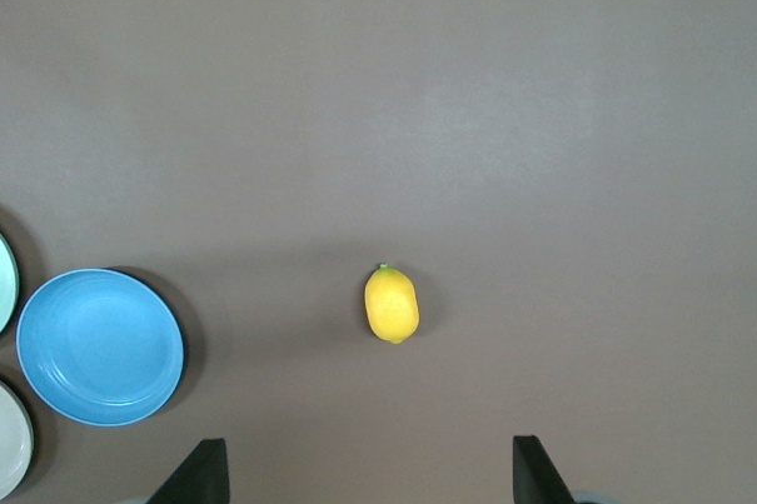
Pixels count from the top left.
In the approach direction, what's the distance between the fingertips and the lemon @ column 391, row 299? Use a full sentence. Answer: The along-axis distance from the fingertips to the lemon @ column 391, row 299 works out to 37.2 centimeters.
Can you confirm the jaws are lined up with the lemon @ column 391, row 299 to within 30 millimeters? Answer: yes
